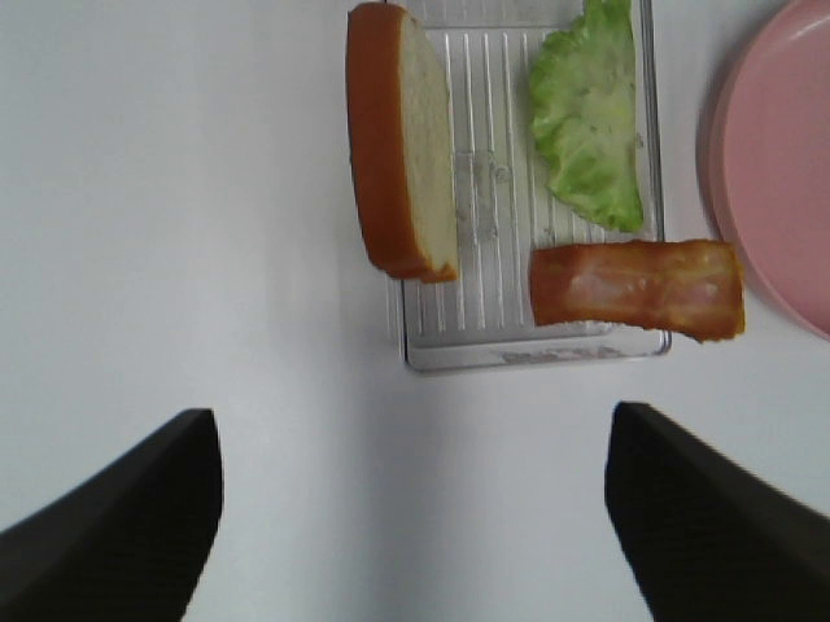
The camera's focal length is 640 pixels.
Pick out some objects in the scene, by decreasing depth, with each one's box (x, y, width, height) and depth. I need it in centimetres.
pink plate: [707, 0, 123, 338]; 37.3 cm
clear plastic tray: [389, 0, 281, 372]; 35.6 cm
green lettuce leaf: [530, 0, 113, 232]; 30.8 cm
bacon strip: [529, 240, 215, 102]; 29.3 cm
bread slice: [346, 3, 112, 279]; 22.0 cm

